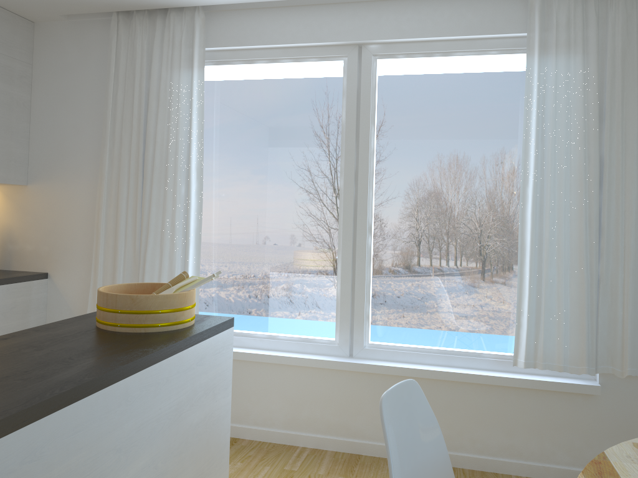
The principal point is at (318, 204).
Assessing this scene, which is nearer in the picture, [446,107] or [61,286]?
[446,107]

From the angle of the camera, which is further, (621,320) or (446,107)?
(446,107)

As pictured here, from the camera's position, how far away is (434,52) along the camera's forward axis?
3.30 m

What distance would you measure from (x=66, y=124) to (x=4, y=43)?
63 centimetres

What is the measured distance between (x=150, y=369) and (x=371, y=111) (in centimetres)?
215

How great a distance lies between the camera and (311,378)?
11.0 ft

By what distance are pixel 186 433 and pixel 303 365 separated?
1.39 metres

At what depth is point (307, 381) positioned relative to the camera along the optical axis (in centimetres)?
334

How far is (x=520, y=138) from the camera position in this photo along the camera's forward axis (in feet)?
10.4

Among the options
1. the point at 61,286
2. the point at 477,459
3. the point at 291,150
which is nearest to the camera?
the point at 477,459

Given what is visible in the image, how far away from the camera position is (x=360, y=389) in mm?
3268

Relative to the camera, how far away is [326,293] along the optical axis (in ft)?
11.2

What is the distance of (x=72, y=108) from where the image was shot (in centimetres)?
379

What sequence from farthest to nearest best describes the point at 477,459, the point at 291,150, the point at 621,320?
the point at 291,150, the point at 477,459, the point at 621,320

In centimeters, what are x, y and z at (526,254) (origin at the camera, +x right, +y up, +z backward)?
(114, -28, -302)

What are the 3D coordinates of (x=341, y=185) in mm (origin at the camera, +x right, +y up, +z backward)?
(137, 114, -3409)

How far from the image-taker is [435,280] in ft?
10.7

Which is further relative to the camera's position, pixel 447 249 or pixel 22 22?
pixel 22 22

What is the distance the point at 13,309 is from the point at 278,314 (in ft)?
5.55

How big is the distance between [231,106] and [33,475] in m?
2.68

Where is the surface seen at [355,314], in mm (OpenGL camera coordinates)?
(221, -671, -3348)

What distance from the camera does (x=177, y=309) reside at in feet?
6.85

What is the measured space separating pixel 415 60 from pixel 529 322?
1650mm
